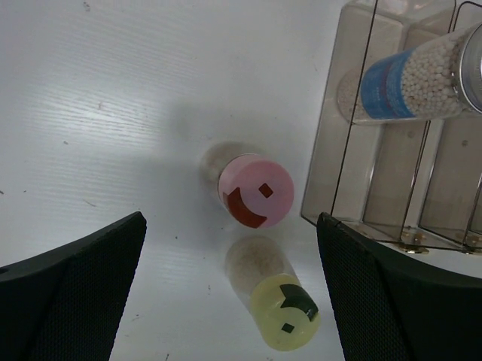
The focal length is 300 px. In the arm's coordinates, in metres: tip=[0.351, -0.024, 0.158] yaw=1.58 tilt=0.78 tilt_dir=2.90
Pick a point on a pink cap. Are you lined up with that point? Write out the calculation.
Pink cap: pixel (256, 190)
Spot straight below the gripper: (200, 181)
Gap right in the picture: about 0.026 m
Gap up in the picture: about 0.007 m (as if seen from straight overhead; perspective puts the point's pixel below the landing spot)
Picture right, in the arm's axes = (cos(yaw), sin(yaw)) = (cos(1.58), sin(1.58)) = (-0.009, 1.000)
Picture up, in the arm's axes = (-sin(yaw), cos(yaw)) = (-1.000, -0.009)
Move = gap right * picture right + gap up * picture up = 0.026 * (-0.009, 1.000) + 0.007 * (-1.000, -0.009) = (-0.007, 0.026) m
Target = tip + move = (0.351, -0.024) + (-0.007, 0.026) = (0.344, 0.002) m
Distance to move = sqrt((-0.007)^2 + 0.026^2) = 0.027 m
Lined up (within 0.02 m)? 0.027 >= 0.02, so no
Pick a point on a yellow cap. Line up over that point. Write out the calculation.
Yellow cap: pixel (285, 316)
Spot straight below the gripper: (200, 181)
Gap right in the picture: about 0.049 m
Gap up in the picture: about -0.088 m
Picture right, in the arm's axes = (cos(yaw), sin(yaw)) = (cos(1.58), sin(1.58)) = (-0.009, 1.000)
Picture up, in the arm's axes = (-sin(yaw), cos(yaw)) = (-1.000, -0.009)
Move = gap right * picture right + gap up * picture up = 0.049 * (-0.009, 1.000) + (-0.088) * (-1.000, -0.009) = (0.088, 0.050) m
Target = tip + move = (0.351, -0.024) + (0.088, 0.050) = (0.439, 0.026) m
Distance to move = sqrt(0.088^2 + 0.050^2) = 0.101 m
Lined up before the move (within 0.02 m)? 0.101 >= 0.02, so no
